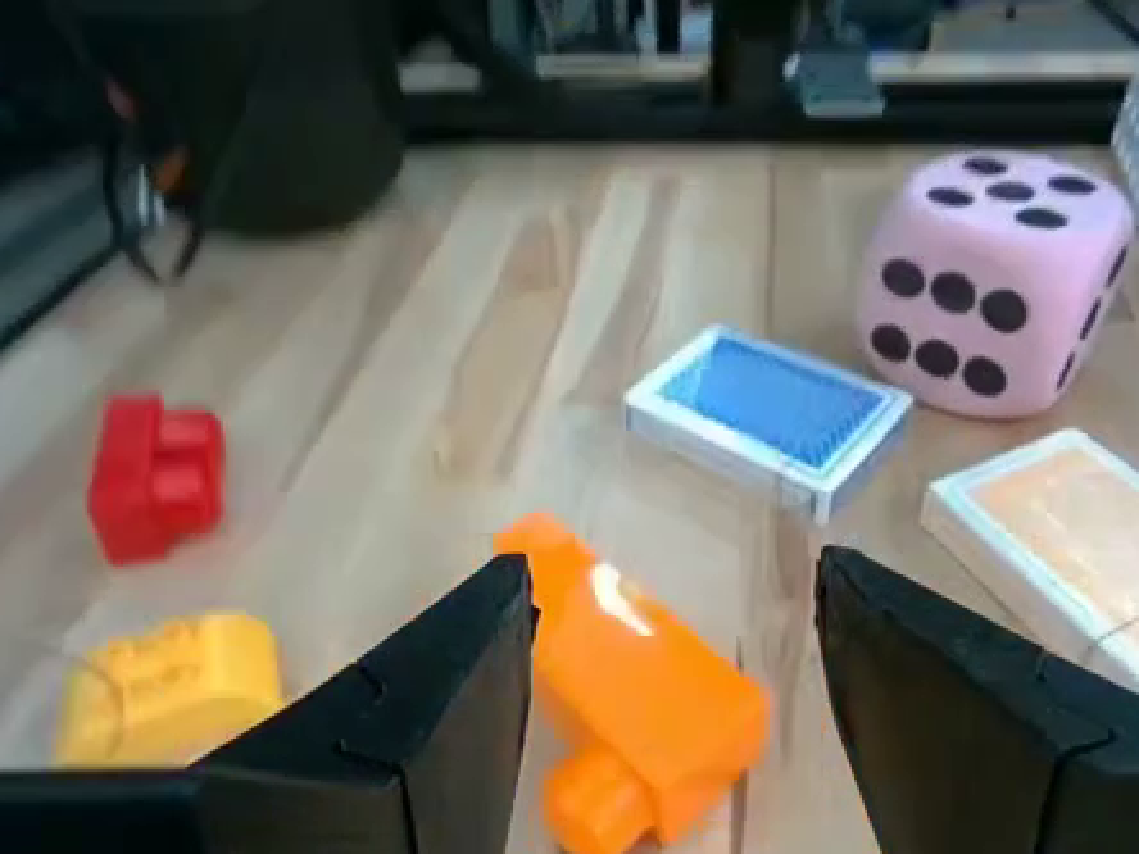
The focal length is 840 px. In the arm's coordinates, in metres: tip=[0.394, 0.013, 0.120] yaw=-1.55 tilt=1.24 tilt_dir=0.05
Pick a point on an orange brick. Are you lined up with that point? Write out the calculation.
Orange brick: at (629, 691)
Spot straight below the gripper: below the image
Error right in the image: about -0.014 m
Error up in the image: about 0.055 m
Image right, in the arm's axes = (cos(yaw), sin(yaw)) = (cos(-1.55), sin(-1.55)) = (0.021, -1.000)
Image up, in the arm's axes = (-sin(yaw), cos(yaw)) = (1.000, 0.021)
Move = error right * image right + error up * image up = -0.014 * (0.021, -1.000) + 0.055 * (1.000, 0.021) = (0.055, 0.015) m
Goal = tip + move = (0.394, 0.013) + (0.055, 0.015) = (0.449, 0.028) m
Length of the move = sqrt(0.055^2 + 0.015^2) = 0.057 m
Lined up (within 0.02 m)? 0.057 >= 0.02, so no
